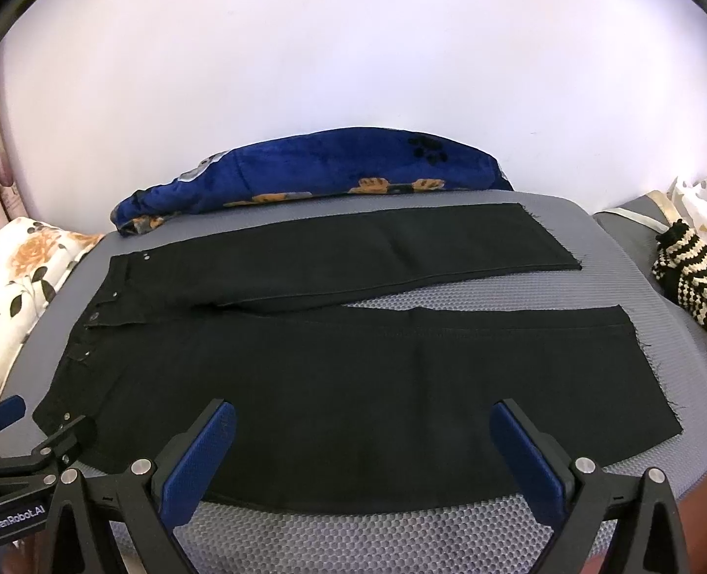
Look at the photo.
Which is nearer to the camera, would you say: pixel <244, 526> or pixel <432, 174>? pixel <244, 526>
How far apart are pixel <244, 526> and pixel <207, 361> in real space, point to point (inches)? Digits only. 6.4
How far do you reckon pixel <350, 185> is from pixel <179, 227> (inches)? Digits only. 13.4
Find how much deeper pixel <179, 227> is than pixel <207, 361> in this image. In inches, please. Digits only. 9.9
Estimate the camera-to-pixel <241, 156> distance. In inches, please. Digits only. 18.9
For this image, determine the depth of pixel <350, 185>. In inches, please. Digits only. 19.6
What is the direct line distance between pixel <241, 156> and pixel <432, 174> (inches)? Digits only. 13.3
